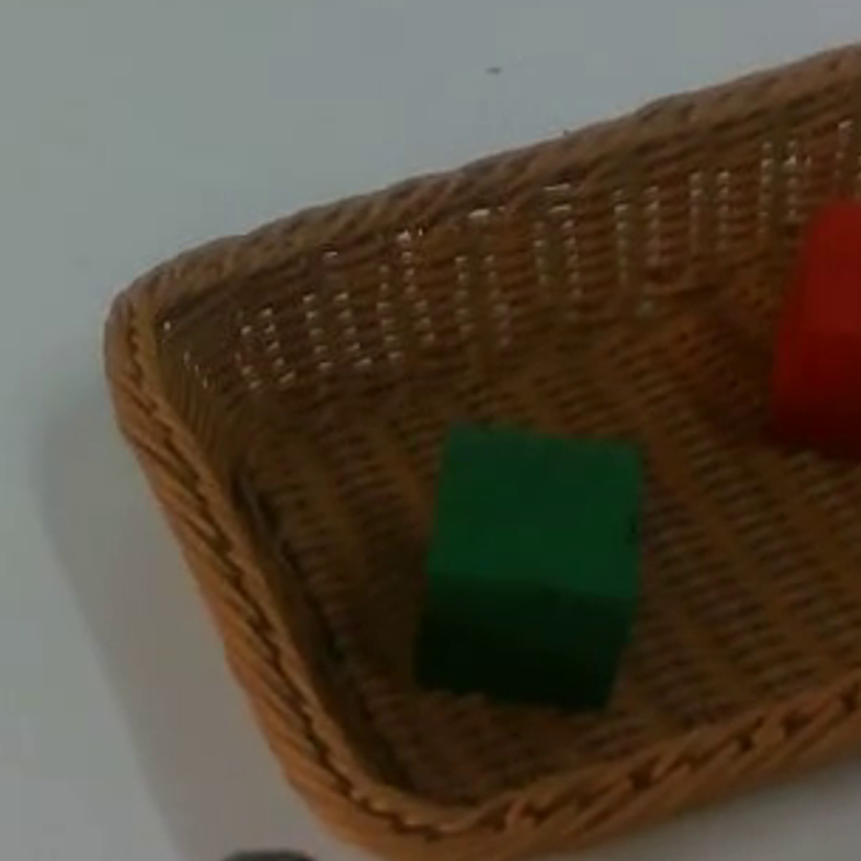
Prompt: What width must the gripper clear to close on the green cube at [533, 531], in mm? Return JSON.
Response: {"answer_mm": 48}

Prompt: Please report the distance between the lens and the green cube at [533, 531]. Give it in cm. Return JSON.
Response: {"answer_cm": 41.3}

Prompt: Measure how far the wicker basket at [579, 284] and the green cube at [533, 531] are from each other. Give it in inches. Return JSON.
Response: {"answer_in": 4.9}

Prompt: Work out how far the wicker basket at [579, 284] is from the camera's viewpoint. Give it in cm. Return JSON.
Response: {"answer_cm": 51.1}

